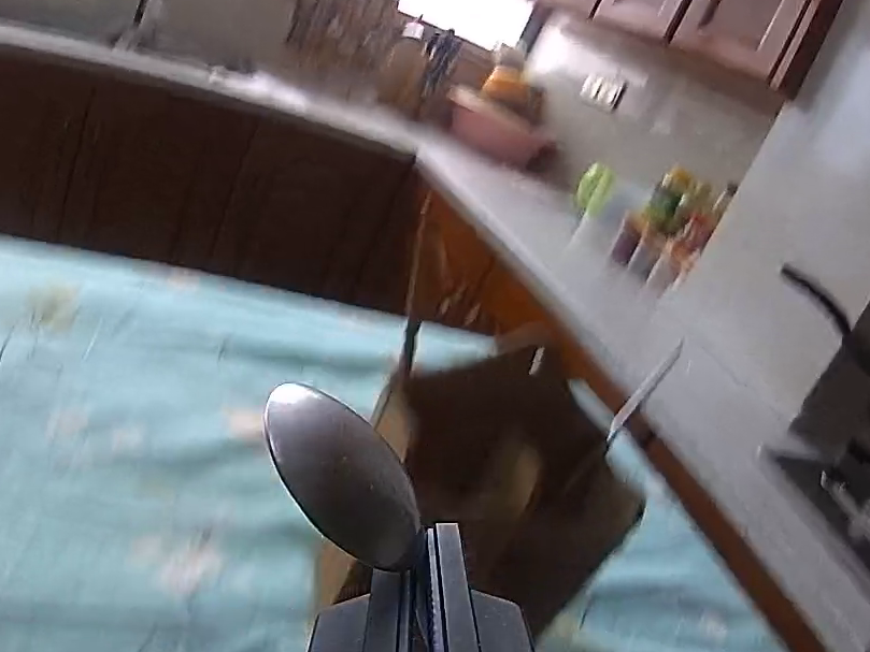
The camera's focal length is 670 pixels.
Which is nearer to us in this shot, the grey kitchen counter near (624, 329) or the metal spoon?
the metal spoon
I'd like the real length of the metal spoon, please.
4.0 centimeters
